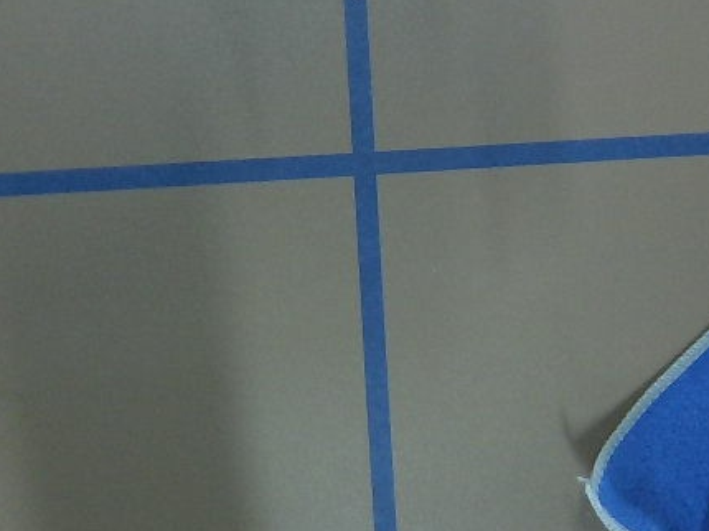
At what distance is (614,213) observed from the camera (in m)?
0.33

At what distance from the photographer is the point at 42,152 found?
33.5cm

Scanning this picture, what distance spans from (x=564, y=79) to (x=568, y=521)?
0.647 feet

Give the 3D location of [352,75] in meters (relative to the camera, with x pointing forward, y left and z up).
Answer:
(0.333, 0.001, 0.083)

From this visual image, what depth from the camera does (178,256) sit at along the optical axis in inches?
13.19

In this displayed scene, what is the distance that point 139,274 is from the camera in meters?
0.34

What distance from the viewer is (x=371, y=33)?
333 mm

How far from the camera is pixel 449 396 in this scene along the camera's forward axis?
1.100 ft

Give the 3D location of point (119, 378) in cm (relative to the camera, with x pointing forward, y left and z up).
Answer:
(33.6, 10.2, -4.9)

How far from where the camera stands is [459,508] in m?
0.34

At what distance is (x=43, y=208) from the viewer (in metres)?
0.34

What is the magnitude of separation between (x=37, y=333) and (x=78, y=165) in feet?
0.24

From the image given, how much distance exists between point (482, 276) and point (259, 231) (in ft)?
0.33

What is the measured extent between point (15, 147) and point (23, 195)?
0.02m

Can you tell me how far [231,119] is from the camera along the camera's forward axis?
334 millimetres

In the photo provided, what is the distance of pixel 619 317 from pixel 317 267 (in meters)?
0.14

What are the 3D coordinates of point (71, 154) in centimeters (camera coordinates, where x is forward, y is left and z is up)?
(33.5, 12.1, 4.8)

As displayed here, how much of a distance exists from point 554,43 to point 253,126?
0.14m
